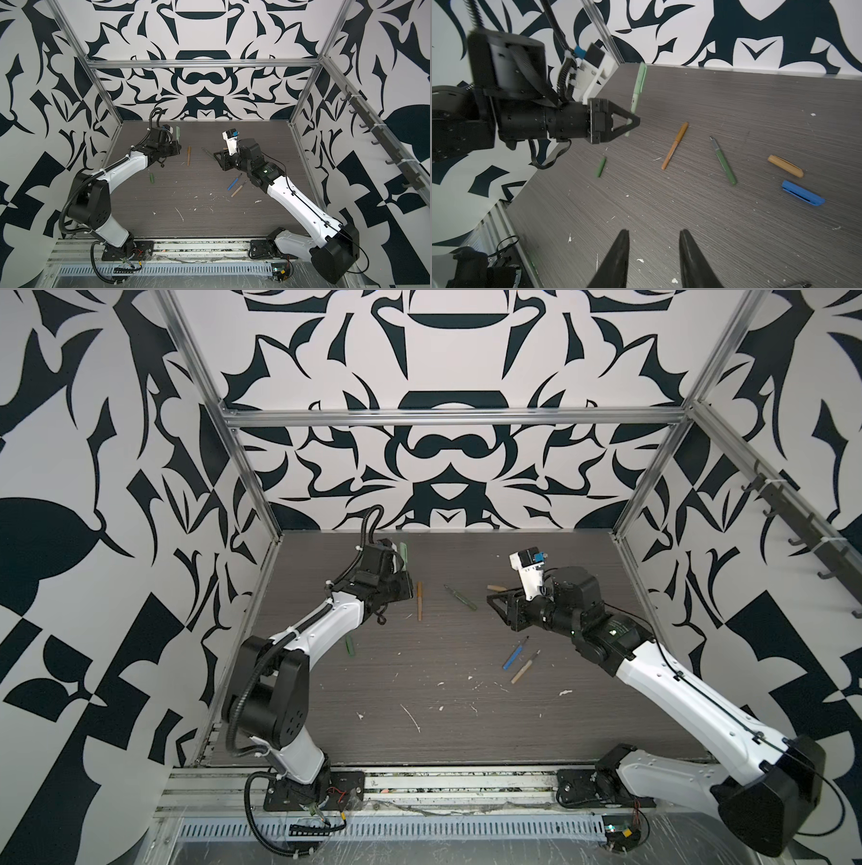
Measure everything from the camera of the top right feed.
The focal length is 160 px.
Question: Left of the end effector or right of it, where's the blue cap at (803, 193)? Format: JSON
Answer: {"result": "right"}

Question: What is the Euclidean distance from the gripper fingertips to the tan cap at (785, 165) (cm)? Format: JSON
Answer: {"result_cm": 33}

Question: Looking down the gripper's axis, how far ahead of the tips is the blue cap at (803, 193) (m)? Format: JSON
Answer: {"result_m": 0.15}

